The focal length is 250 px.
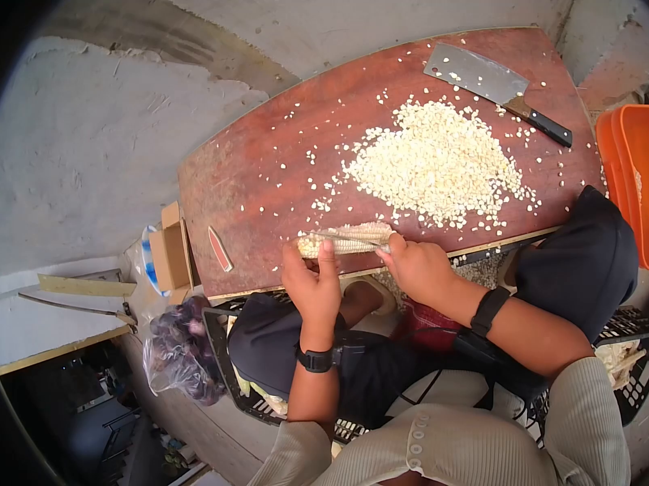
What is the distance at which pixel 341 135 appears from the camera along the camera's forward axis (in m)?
0.41

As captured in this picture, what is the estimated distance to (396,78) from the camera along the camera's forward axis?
354 mm

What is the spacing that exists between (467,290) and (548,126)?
311 millimetres

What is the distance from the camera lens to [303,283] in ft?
0.98

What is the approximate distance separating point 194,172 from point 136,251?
1334mm

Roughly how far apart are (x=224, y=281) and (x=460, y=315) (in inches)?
20.92

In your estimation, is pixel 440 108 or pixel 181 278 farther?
pixel 181 278

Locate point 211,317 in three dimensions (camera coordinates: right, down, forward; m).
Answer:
(-0.375, 0.240, 0.727)

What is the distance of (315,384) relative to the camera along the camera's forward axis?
1.041 feet

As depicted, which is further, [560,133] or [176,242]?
[176,242]

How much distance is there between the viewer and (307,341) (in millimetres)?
318

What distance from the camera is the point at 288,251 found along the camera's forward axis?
31.2 centimetres

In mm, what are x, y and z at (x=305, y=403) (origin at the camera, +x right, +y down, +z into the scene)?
(-34, 241, 316)

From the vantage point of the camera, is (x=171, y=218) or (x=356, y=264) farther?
(x=171, y=218)

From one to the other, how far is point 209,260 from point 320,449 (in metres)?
0.52

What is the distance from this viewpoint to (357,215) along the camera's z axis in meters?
0.43

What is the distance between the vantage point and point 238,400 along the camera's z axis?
0.77 meters

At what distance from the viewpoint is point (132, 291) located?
66.35 inches

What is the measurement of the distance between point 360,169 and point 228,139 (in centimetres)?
33.2

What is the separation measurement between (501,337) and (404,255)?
170 mm

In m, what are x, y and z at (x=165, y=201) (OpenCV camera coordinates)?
(-0.692, -0.176, 0.903)
